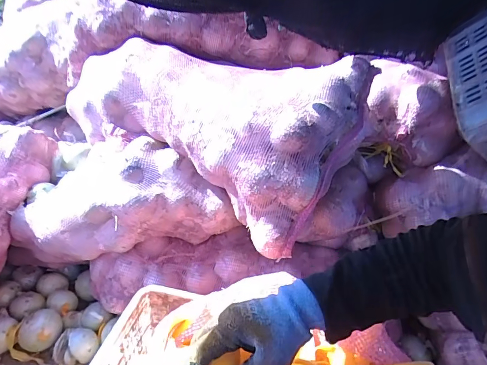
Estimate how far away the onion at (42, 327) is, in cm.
89.2
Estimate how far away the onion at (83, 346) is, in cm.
86.3
